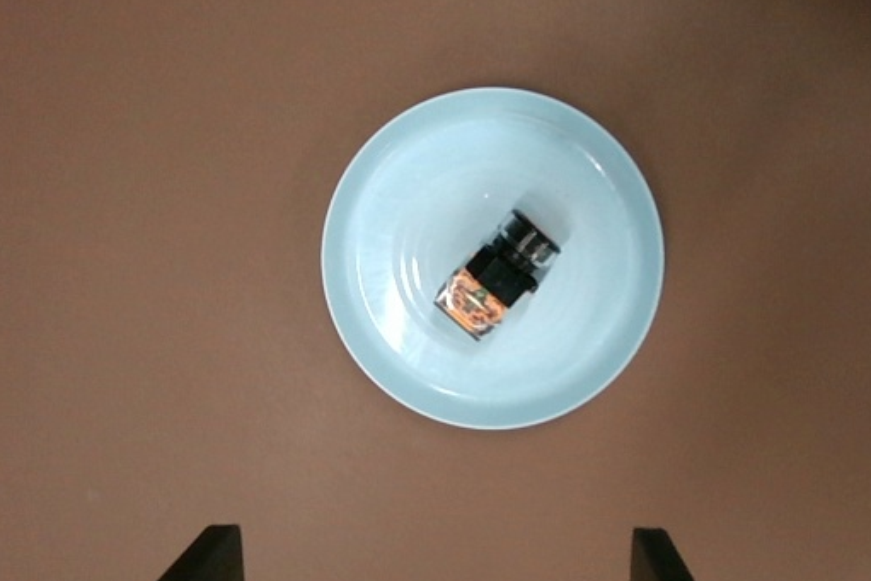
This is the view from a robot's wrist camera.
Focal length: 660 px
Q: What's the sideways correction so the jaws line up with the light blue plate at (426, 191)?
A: Around 1.9 cm to the left.
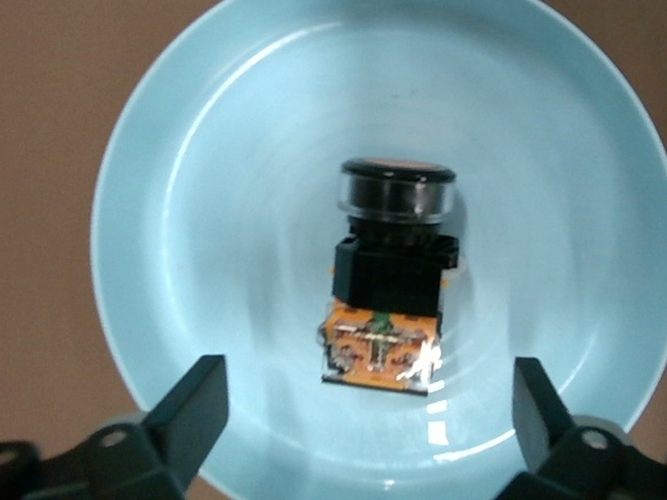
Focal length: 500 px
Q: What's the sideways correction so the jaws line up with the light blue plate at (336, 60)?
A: Around 1.1 cm to the left.
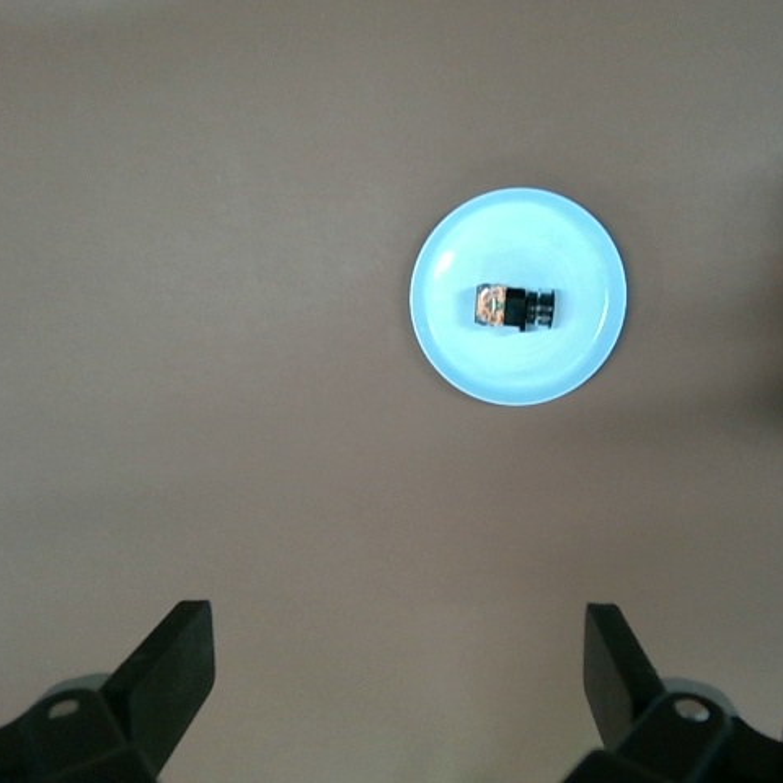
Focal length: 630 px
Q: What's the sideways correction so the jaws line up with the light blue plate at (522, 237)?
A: Around 8.2 cm to the right.
